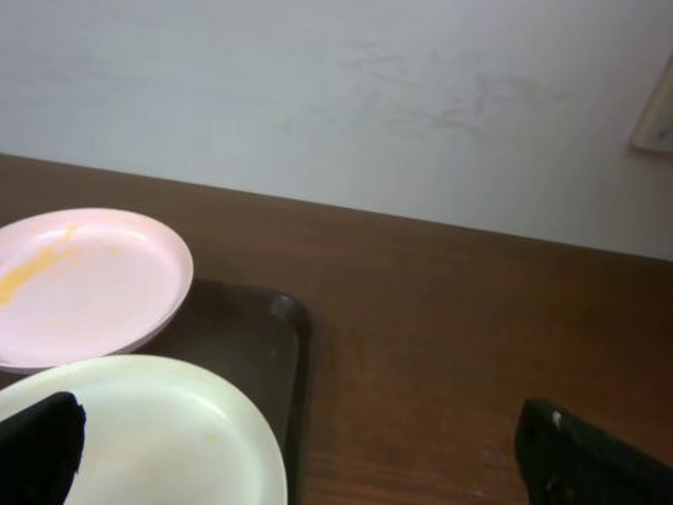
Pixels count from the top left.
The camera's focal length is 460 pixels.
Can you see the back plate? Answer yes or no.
yes
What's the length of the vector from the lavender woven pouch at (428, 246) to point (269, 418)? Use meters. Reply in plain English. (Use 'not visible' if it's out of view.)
not visible
